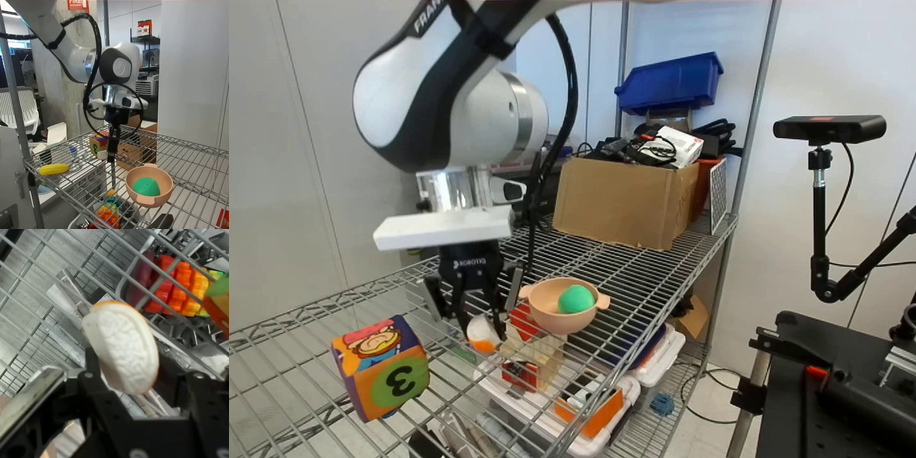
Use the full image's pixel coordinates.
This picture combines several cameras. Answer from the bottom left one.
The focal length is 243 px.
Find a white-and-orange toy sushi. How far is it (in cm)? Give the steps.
Location: (124, 348)
Edges: (103, 301), (146, 392)
Size in pixels = √((146 − 103)² + (392 − 301)²) = 101 px
Physical size ≈ 6.2 cm
Distance from the camera = focal length × physical size ÷ size in pixels = 243 × 6.2 ÷ 101 = 14.9 cm
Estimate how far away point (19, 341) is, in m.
0.971
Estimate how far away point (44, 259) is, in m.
0.918
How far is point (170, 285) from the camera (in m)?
0.539
